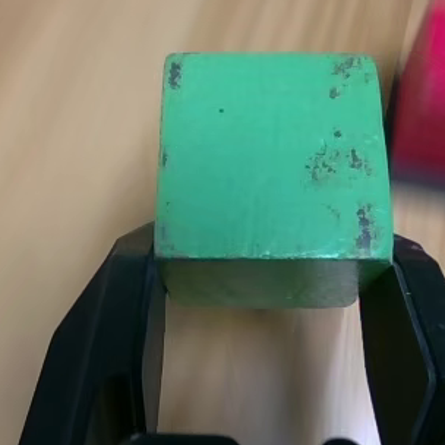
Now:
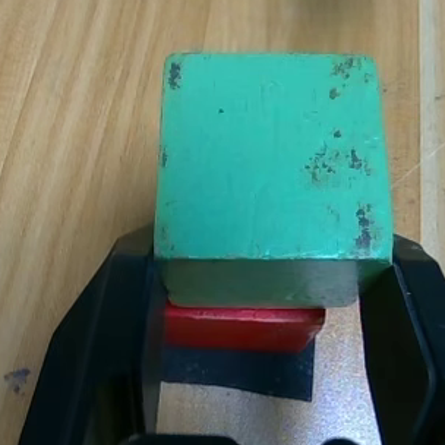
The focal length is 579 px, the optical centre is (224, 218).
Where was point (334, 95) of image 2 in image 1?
moved
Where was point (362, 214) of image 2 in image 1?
moved
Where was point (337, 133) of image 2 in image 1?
moved
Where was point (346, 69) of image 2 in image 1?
moved
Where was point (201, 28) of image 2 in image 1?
out of view
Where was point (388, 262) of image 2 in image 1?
on the gripper
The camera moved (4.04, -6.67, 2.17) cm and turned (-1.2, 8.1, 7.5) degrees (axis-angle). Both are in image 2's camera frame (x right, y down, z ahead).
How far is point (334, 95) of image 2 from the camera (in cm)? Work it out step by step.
Match in image 1: it moved, so can't triangulate
Estimated depth: about 9.9 cm
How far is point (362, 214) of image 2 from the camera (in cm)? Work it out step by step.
Match in image 1: it moved, so can't triangulate
Estimated depth: about 9.2 cm
